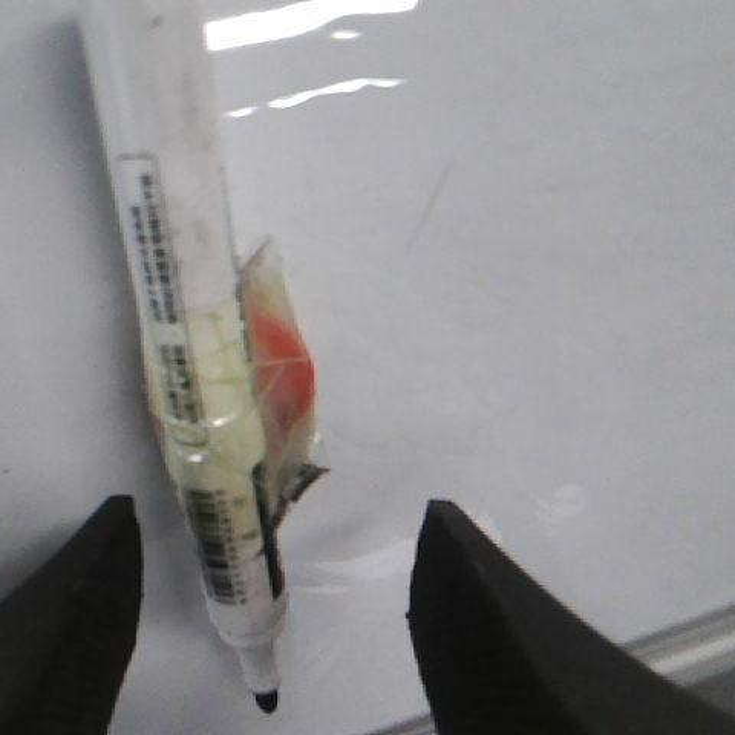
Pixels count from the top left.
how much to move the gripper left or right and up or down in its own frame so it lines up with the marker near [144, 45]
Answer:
1.8 cm left, 7.3 cm up.
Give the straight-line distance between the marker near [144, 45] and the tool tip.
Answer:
About 7.6 cm.
